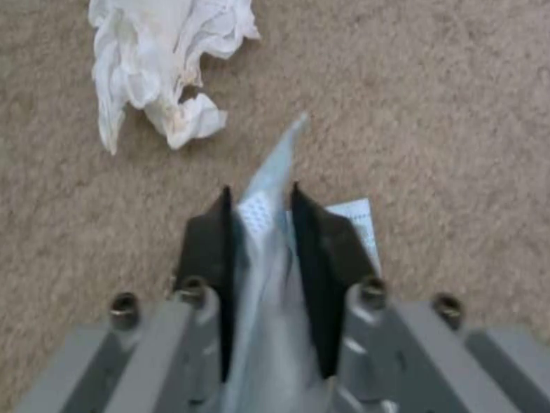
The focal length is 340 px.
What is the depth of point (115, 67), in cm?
15.5
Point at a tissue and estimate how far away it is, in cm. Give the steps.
Position in the image: (160, 15)
Opposite edges: (95, 60), (234, 51)
Size in pixels = √((234 - 95)² + (60 - 51)²) = 139 px
Real size ≈ 6.6 cm
Depth = focal length · real size / size in pixels = 340 · 6.6 / 139 = 16.1 cm
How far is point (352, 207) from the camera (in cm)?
13.7
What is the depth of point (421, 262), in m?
0.125
